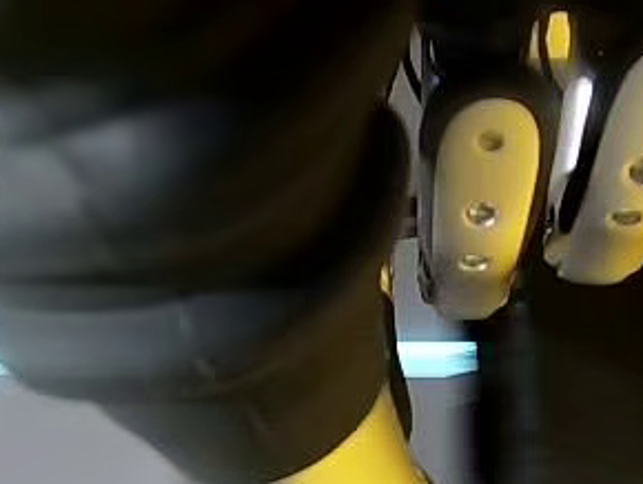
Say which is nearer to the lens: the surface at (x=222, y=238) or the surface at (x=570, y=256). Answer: surface at (x=222, y=238)
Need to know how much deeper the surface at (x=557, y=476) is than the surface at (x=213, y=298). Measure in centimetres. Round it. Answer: 8
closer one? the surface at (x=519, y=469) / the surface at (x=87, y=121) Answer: surface at (x=87, y=121)
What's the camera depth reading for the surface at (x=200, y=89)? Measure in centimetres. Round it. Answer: 5
